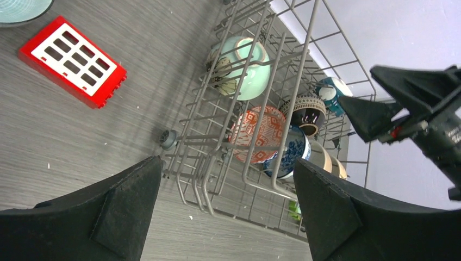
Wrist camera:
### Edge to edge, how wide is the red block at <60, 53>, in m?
0.068

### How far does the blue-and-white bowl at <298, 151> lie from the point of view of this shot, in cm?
45.3

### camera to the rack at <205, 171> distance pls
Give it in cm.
26.0

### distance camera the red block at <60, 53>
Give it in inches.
10.8

